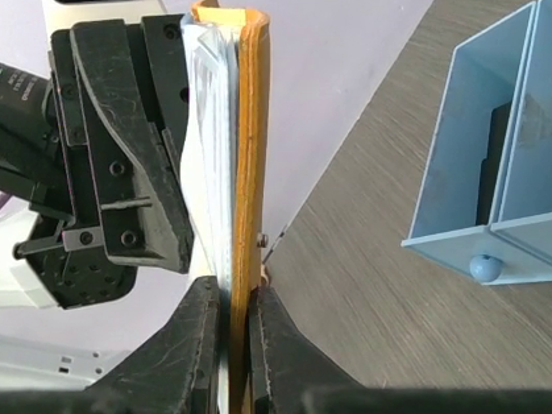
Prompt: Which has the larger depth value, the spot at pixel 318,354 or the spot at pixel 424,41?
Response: spot at pixel 424,41

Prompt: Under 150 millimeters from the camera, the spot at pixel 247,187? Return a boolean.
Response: true

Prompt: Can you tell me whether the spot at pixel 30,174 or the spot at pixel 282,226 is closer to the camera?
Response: spot at pixel 30,174

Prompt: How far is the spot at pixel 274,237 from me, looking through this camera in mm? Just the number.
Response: 791

